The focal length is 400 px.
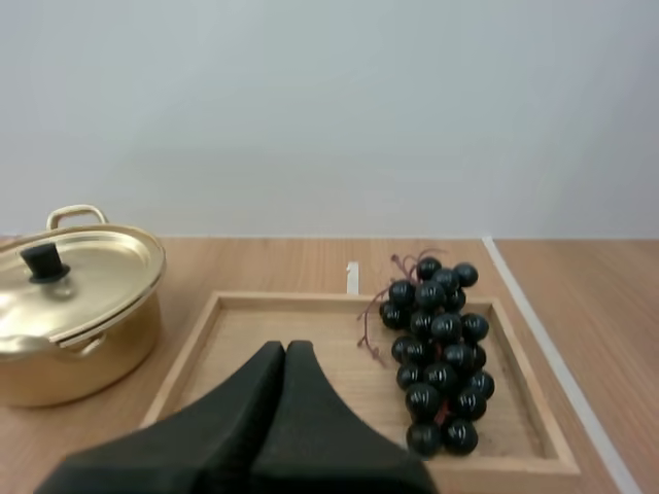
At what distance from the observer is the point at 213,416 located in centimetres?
6.8

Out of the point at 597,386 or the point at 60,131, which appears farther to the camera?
the point at 60,131

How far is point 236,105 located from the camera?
16.82 inches

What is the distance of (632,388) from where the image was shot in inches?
11.56

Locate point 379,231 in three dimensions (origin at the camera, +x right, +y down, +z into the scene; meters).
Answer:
(0.059, -0.025, 0.498)

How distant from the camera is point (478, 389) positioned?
0.247 meters

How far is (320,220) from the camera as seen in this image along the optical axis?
49.6cm

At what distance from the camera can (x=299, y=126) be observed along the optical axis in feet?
1.428

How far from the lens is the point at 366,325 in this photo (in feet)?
1.143

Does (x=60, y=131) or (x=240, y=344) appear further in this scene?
(x=60, y=131)

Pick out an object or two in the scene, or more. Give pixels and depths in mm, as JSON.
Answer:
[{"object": "grapes", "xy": [438, 351], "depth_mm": 274}]

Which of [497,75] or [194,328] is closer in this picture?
[194,328]

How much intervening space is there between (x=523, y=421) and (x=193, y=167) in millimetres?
414

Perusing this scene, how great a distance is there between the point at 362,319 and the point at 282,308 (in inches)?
2.92

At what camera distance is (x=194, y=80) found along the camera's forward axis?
0.416 m

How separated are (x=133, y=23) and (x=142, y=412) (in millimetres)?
362

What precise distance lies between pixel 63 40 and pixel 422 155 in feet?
1.287

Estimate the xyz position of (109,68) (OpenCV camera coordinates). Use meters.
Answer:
(-0.233, -0.192, 0.414)
